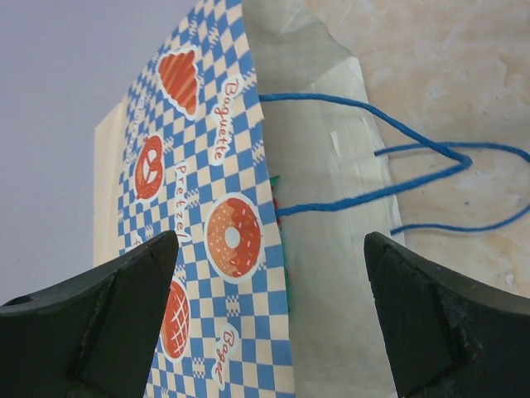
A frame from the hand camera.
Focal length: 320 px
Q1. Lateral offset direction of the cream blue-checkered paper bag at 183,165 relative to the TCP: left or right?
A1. Left

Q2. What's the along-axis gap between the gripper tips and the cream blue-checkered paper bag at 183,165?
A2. Roughly 8.1 cm

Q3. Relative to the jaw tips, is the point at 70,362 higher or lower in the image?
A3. Lower

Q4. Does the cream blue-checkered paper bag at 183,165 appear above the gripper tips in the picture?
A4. Yes

